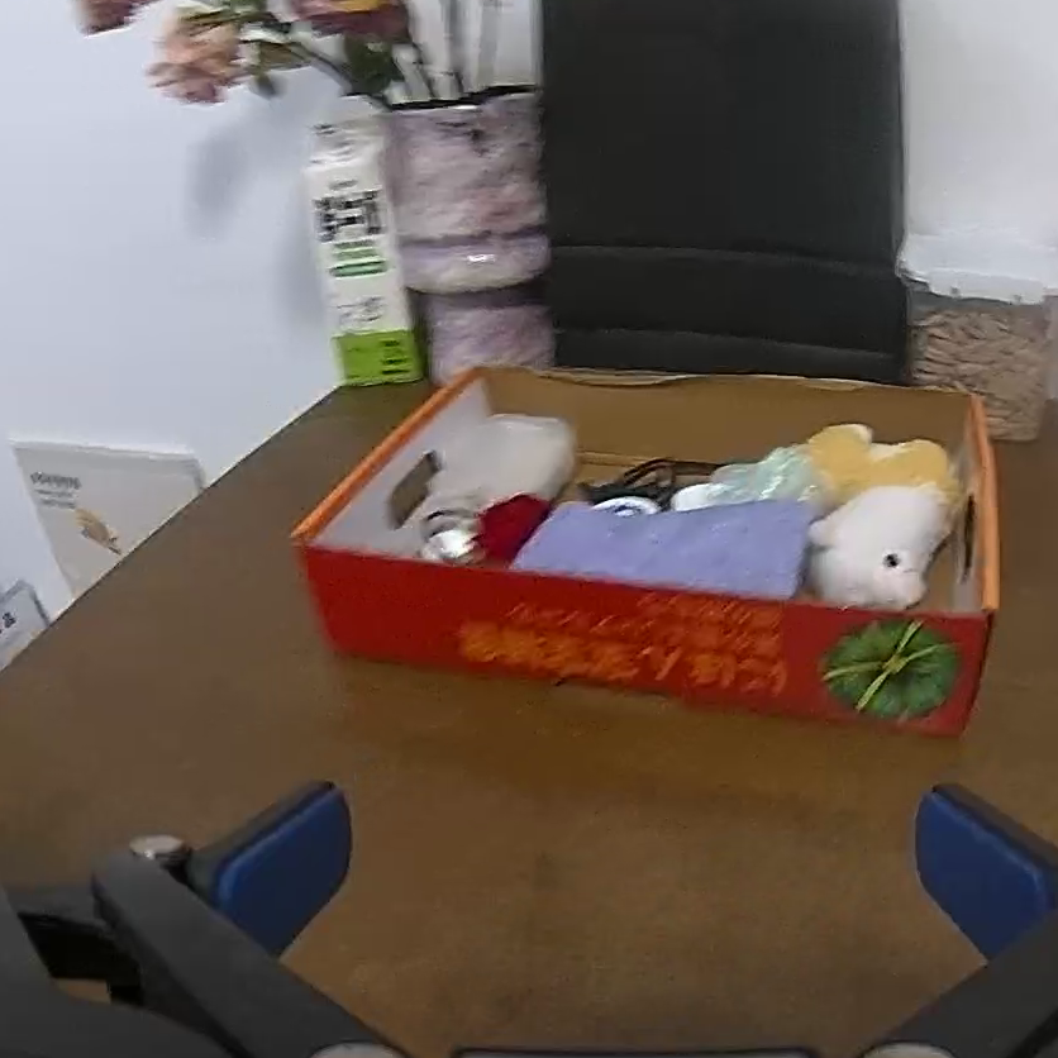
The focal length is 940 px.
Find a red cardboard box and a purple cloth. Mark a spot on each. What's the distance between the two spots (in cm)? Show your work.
Red cardboard box: pixel (637, 646), depth ≈ 41.6 cm
Purple cloth: pixel (675, 551), depth ≈ 46.4 cm
Gap across the image ≈ 4.7 cm
Depth gap = 46.4 - 41.6 = 4.8 cm
Distance = √(gap across the image² + depth gap²) = √(4.7² + 4.8²) = 6.7 cm
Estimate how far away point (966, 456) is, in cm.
51.9
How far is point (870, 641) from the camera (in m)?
0.379
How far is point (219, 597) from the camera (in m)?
0.537
